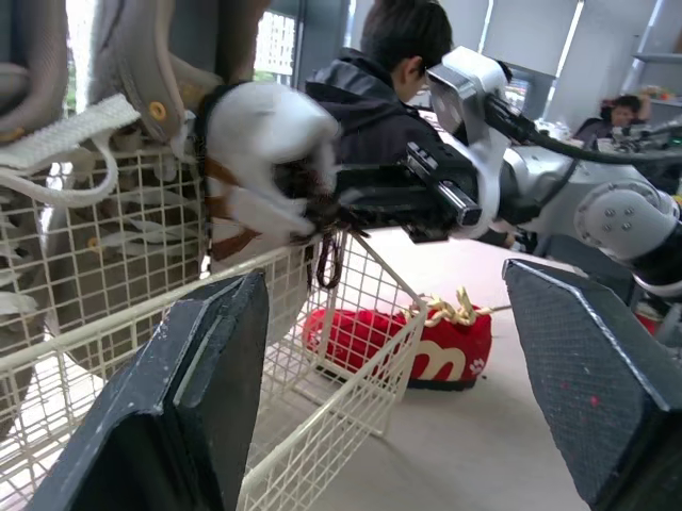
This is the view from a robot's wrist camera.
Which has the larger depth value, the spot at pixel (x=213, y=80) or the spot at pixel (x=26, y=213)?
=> spot at pixel (x=213, y=80)
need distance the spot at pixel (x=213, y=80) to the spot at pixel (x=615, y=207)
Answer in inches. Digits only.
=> 10
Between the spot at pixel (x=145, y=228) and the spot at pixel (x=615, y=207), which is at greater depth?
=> spot at pixel (x=615, y=207)
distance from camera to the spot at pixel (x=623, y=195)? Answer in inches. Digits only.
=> 11
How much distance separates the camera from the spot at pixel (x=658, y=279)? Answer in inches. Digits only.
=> 12
